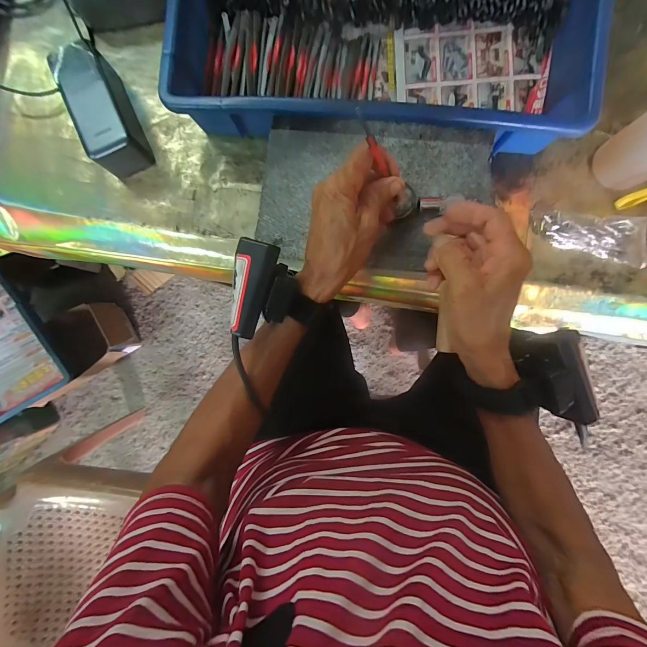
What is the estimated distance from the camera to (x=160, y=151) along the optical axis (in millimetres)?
390

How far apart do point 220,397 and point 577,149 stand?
47.1 centimetres

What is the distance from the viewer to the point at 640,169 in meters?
0.316

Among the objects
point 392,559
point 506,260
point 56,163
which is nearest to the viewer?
point 392,559

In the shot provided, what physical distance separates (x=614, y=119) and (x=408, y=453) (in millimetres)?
440

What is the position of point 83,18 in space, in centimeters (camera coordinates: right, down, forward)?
(-28.7, -36.5, 37.4)

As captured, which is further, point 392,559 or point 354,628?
point 392,559

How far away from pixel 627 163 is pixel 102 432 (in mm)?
985

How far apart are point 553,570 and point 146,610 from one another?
289mm

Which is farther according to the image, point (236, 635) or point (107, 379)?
point (107, 379)

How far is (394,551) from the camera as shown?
199mm

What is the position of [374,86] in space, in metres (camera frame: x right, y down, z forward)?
(0.060, -0.278, 0.366)

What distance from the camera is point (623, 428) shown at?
87.1cm

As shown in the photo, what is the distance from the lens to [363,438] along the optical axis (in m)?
0.329

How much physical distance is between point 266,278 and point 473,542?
23.1 cm

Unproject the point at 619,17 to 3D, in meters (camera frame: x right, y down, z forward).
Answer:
(0.336, -0.347, 0.355)

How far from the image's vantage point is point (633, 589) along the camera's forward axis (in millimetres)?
852

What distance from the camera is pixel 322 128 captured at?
32.2 centimetres

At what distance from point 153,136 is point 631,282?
0.596 meters

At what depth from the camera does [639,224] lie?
13.68 inches

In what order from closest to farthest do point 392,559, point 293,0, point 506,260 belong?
point 392,559
point 506,260
point 293,0

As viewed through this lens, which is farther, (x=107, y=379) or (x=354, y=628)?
(x=107, y=379)

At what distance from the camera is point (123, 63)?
38.8 centimetres
